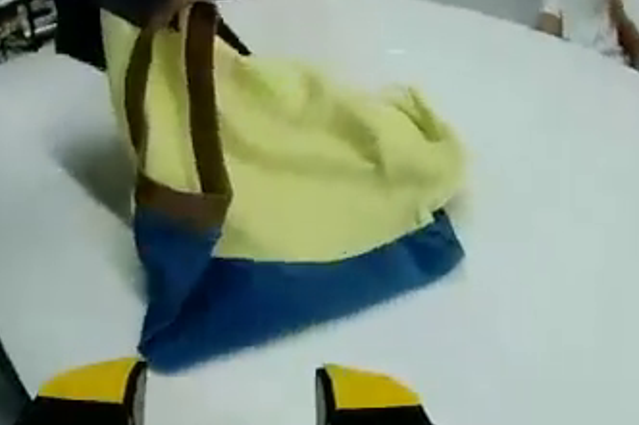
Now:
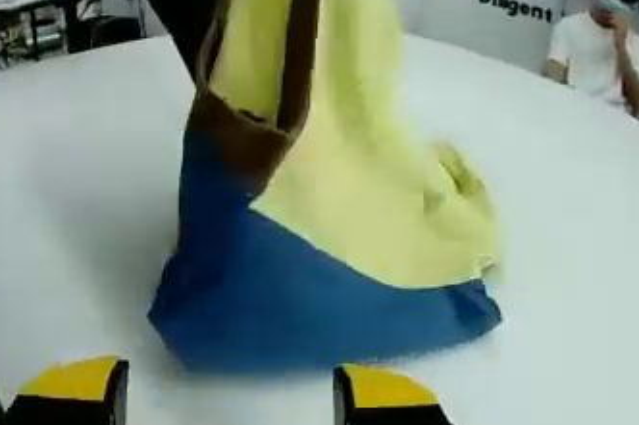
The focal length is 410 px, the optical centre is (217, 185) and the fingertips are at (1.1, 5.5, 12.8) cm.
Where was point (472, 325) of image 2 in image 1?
[433, 266]
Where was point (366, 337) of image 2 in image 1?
[331, 302]
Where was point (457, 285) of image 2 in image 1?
[410, 234]
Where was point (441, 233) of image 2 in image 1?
[391, 192]
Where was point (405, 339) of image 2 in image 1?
[369, 293]
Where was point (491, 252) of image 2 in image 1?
[450, 190]
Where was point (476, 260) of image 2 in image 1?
[425, 207]
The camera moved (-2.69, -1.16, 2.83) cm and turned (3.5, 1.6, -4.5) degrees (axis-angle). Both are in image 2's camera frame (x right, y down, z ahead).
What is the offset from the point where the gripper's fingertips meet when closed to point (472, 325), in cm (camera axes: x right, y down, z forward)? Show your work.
In image 1: (433, 266)
Lens distortion: too large to triangulate
Depth ≈ 18.1 cm
Right of the camera ≈ 13.8 cm
Down from the camera ≈ 7.6 cm
From the fingertips = (right, down, depth) - fingertips = (13.8, 7.6, 18.1) - (1.1, 5.5, 12.8) = (12.7, 2.1, 5.3) cm
Between the fingers? no
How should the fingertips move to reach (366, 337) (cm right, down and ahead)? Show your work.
In image 1: (331, 302)
Lens distortion: too large to triangulate
Depth ≈ 17.9 cm
Right of the camera ≈ 7.2 cm
Down from the camera ≈ 7.4 cm
From the fingertips = (right, down, depth) - fingertips = (7.2, 7.4, 17.9) - (1.1, 5.5, 12.8) = (6.1, 1.9, 5.1) cm
Between the fingers? no
